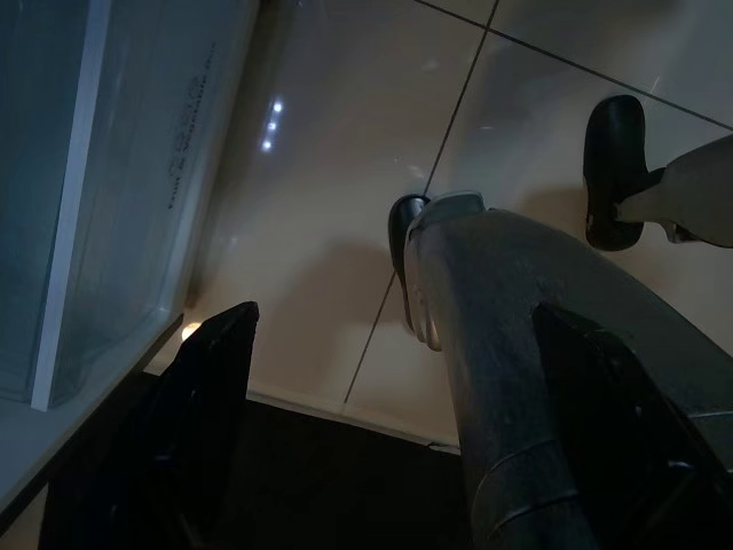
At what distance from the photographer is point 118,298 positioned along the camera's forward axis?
0.400 meters

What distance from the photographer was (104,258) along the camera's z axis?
0.341 meters

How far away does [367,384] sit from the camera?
0.675 meters

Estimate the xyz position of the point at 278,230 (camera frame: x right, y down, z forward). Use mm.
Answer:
(-114, -57, 594)

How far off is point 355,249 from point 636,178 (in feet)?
1.153

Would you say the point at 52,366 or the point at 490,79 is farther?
the point at 490,79

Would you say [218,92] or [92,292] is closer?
[92,292]

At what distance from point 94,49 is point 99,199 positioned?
9.5cm

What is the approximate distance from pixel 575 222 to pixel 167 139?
1.645 feet

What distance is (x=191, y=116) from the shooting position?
1.360 feet

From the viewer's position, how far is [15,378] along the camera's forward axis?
1.036 feet

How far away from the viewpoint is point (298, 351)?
650mm

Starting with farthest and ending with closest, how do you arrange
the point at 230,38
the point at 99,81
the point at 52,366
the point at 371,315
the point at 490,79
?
the point at 371,315 → the point at 490,79 → the point at 230,38 → the point at 52,366 → the point at 99,81

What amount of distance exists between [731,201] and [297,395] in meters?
0.555

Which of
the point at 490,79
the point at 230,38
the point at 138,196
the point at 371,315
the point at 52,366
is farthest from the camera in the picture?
the point at 371,315

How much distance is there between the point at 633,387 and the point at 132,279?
42.9 cm

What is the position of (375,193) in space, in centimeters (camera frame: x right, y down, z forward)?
(1.0, -10.5, 58.7)

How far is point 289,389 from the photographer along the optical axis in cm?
66.9

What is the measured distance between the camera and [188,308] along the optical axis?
0.614 m

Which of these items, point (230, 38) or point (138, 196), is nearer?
point (138, 196)

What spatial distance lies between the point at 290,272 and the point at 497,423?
517 mm

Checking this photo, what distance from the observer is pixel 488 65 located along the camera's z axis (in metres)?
0.544

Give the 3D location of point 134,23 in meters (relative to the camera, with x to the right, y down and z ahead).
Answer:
(-0.139, -0.150, 0.270)
